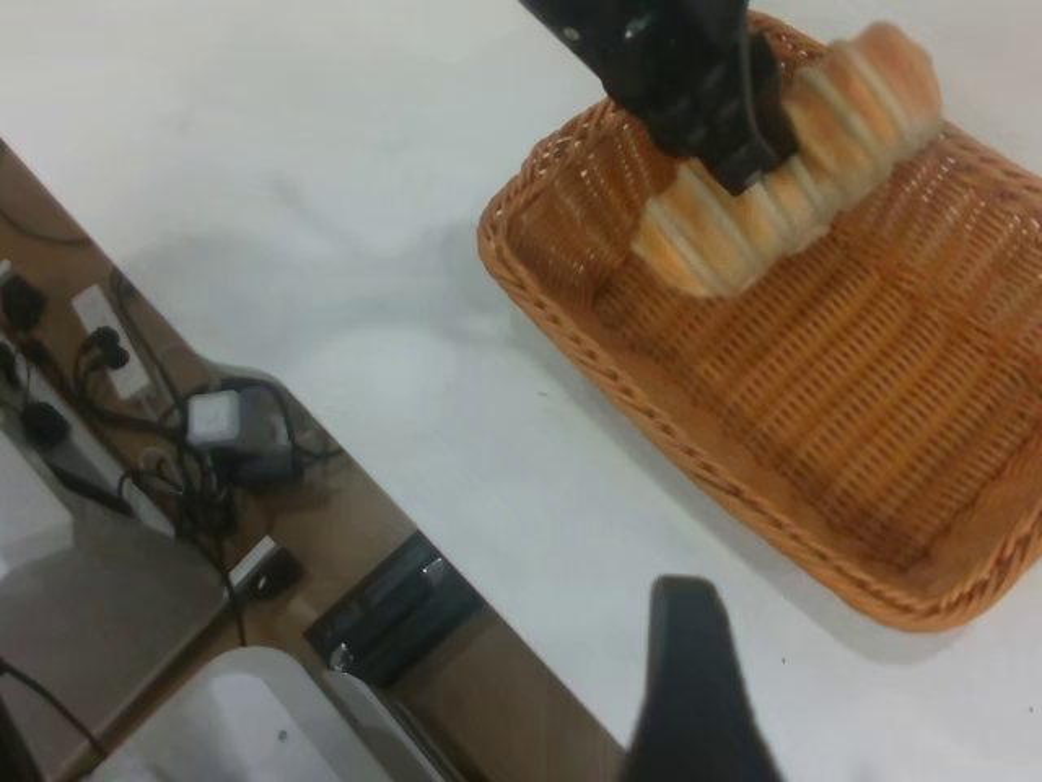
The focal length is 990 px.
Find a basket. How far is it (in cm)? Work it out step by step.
Location: (700, 458)
Opposite edges: (686, 473), (965, 133)
Size in pixels = sqrt((965 - 686)^2 + (473 - 133)^2) = 440 px
Physical size: about 20.6 cm
Depth = focal length * physical size / size in pixels = 990 * 20.6 / 440 = 46.4 cm
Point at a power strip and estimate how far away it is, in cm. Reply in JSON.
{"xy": [127, 375], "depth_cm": 162.2}
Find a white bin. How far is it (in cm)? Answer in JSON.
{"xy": [262, 717], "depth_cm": 81.4}
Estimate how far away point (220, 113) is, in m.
0.664
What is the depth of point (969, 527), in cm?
45.2
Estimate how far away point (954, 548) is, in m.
0.444
